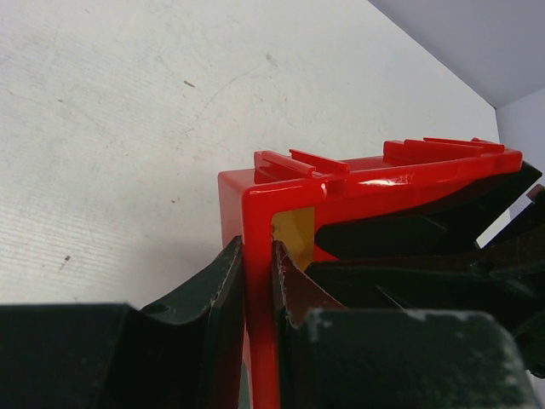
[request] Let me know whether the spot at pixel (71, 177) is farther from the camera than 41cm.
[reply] no
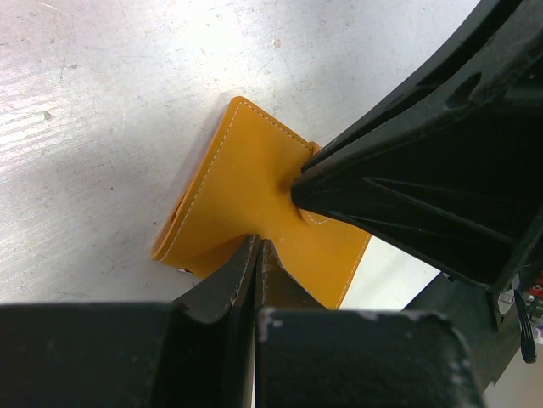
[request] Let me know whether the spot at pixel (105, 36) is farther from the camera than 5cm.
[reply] yes
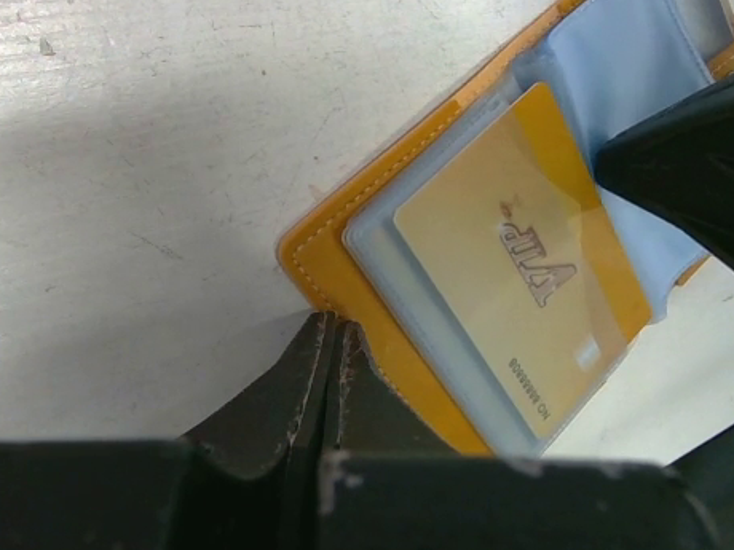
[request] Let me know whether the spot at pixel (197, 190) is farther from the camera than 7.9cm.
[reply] yes
